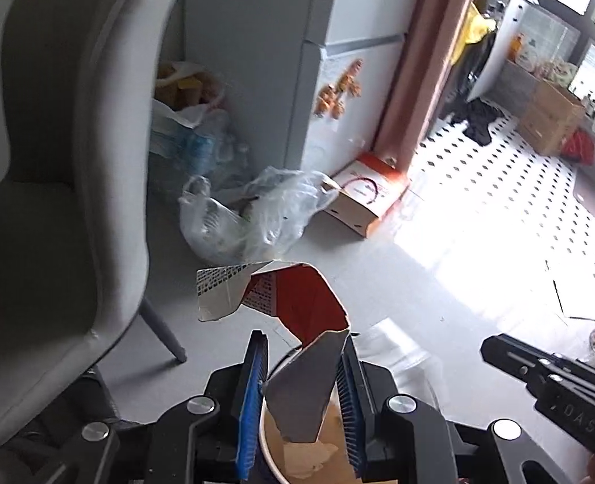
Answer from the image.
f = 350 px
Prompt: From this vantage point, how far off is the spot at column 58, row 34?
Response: 340mm

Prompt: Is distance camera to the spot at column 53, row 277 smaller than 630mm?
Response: yes

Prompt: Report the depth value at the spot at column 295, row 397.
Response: 114mm

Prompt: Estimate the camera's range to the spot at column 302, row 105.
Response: 806mm

